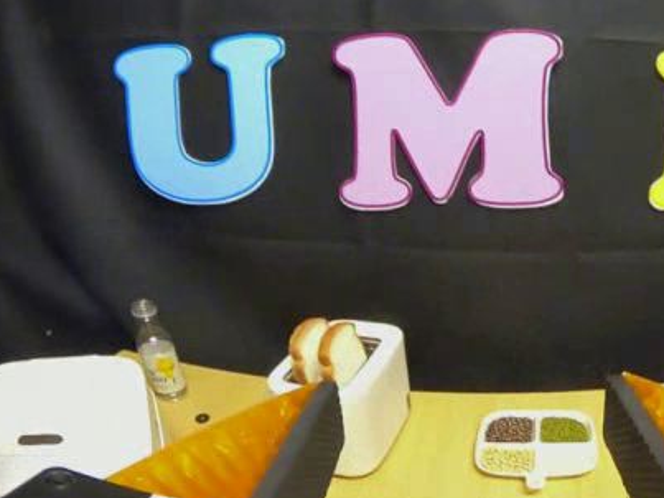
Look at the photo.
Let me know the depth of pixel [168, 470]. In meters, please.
0.105 m or so.
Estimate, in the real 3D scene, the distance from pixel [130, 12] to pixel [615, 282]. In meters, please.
The distance is about 1.020 m.
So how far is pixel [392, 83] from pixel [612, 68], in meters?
Around 0.354 m, point to point.
